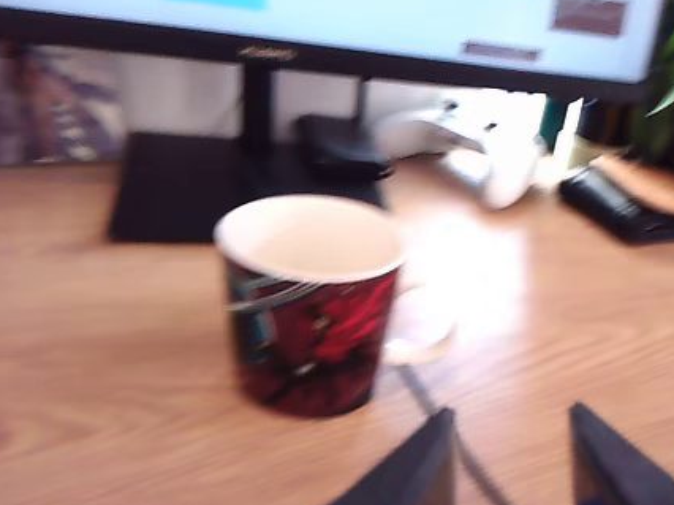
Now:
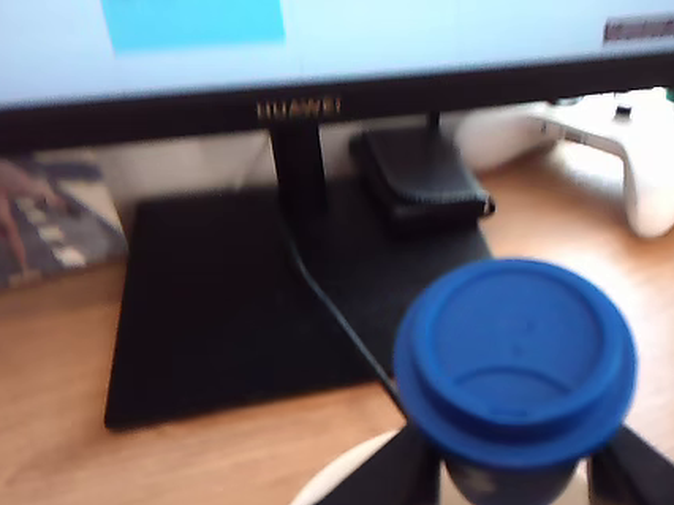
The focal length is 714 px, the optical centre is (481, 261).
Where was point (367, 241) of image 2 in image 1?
[296, 178]
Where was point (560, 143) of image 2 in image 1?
[448, 152]
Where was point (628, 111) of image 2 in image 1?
[495, 125]
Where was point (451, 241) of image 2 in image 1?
[355, 190]
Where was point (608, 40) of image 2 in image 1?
[465, 52]
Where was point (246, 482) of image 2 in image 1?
[194, 273]
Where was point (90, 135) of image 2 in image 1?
[135, 47]
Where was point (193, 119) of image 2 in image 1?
[200, 50]
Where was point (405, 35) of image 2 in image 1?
[339, 24]
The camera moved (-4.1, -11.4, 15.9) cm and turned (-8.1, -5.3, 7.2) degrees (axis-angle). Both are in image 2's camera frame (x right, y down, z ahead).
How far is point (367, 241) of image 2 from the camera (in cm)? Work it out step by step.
Same point in image 1: (296, 178)
Lens distortion: small
Without the rotation = (296, 178) rotated by (8.1, 5.3, -7.2) degrees = (346, 96)
Disparity in y = 96 - 241 = -145 px
Pixels from centre = 96 - 261 = -165 px
Depth = (focal length · move down - pixels from centre · move ahead) / disparity = (714 · (-11.4) - (-165) · 15.9) / (-145) = (-8139.6 - (-2623.5)) / (-145) = -5516.1 / (-145) = 38.0 cm
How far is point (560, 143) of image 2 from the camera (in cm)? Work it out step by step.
Same point in image 1: (448, 152)
Lens distortion: small
Without the rotation = (448, 152) rotated by (8.1, 5.3, -7.2) degrees = (494, 47)
Disparity in y = 47 - 143 = -96 px
Pixels from centre = 47 - 261 = -214 px
Depth = (focal length · move down - pixels from centre · move ahead) / disparity = (714 · (-11.4) - (-214) · 15.9) / (-96) = (-8139.6 - (-3402.6)) / (-96) = -4737 / (-96) = 49.3 cm
